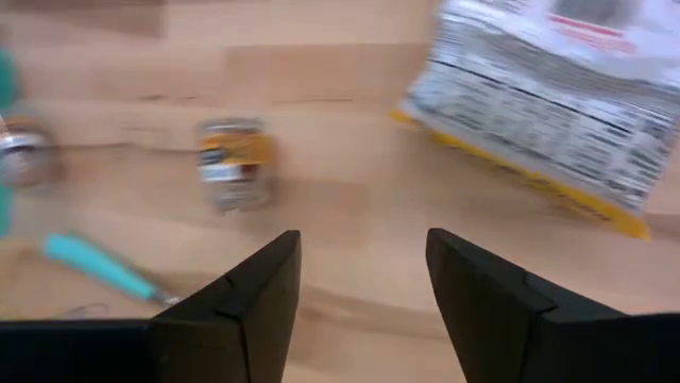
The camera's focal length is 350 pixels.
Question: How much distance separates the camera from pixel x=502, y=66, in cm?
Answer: 16 centimetres

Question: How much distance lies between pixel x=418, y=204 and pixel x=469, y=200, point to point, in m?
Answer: 0.03 metres

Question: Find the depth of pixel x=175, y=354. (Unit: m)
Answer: 0.04 metres

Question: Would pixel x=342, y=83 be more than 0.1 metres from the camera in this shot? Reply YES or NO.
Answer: YES

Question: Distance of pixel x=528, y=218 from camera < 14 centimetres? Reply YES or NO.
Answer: NO

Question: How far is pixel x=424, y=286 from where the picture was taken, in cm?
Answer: 22 centimetres

